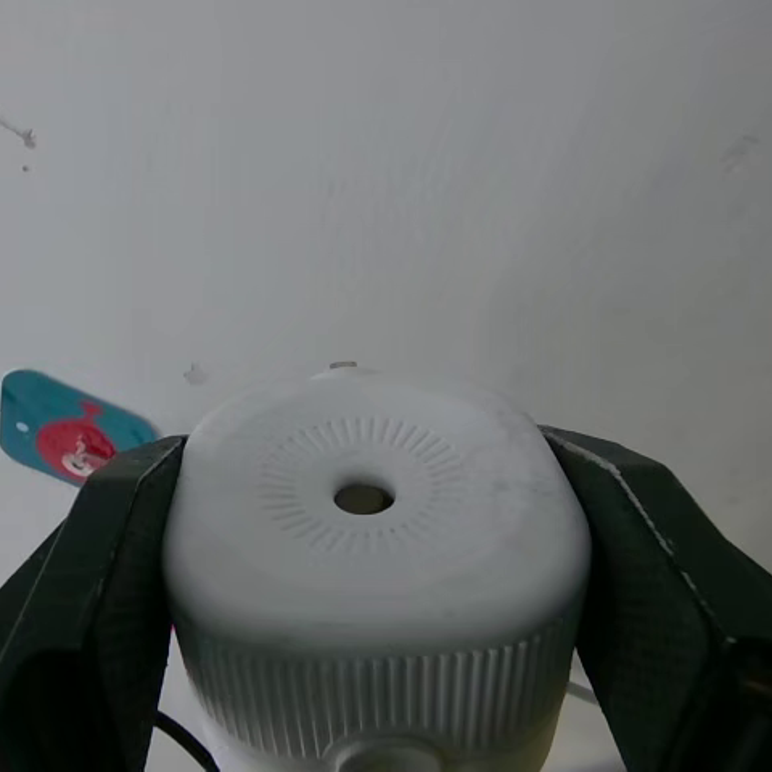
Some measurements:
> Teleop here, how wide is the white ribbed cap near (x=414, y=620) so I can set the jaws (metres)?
approximately 0.049 m
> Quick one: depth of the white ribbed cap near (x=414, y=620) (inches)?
approximately 2.6 in
